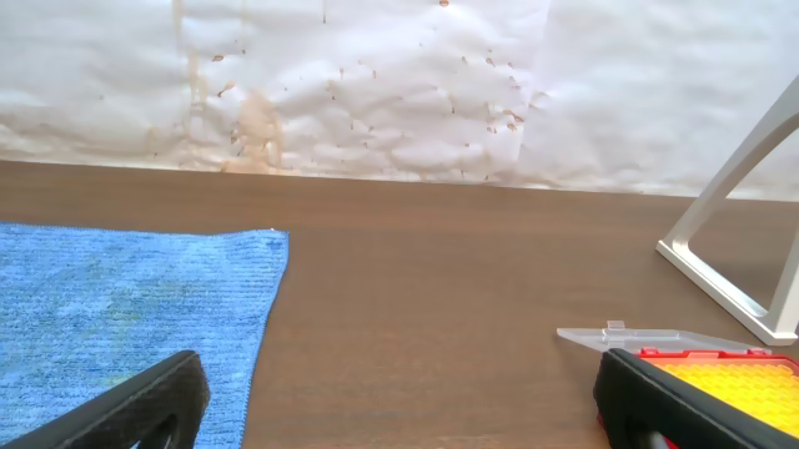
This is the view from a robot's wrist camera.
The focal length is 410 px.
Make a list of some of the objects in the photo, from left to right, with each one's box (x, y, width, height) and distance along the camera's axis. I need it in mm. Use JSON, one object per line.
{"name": "blue towel", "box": [0, 223, 288, 226], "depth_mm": 324}
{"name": "red and yellow plastic box", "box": [639, 348, 160, 90], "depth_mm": 259}
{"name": "white plastic stand", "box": [657, 77, 142, 268], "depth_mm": 367}

